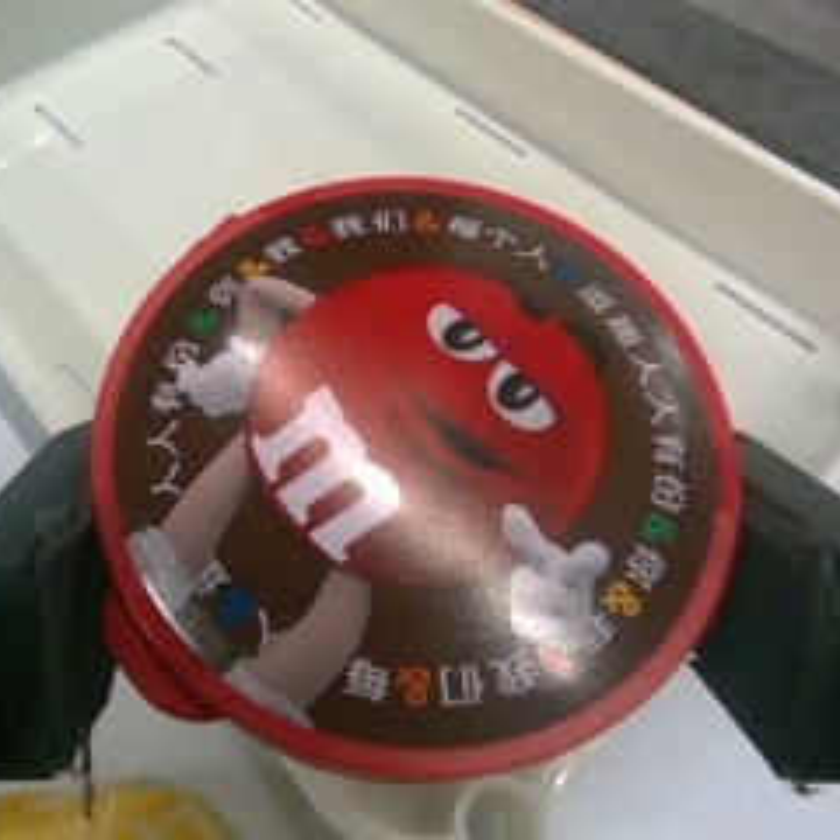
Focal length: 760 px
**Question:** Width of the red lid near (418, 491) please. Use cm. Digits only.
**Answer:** 6.5

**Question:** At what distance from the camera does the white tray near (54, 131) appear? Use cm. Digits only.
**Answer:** 29.2

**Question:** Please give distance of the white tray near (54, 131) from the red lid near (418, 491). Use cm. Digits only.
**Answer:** 27.1

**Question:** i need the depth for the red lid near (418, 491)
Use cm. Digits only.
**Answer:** 7.7

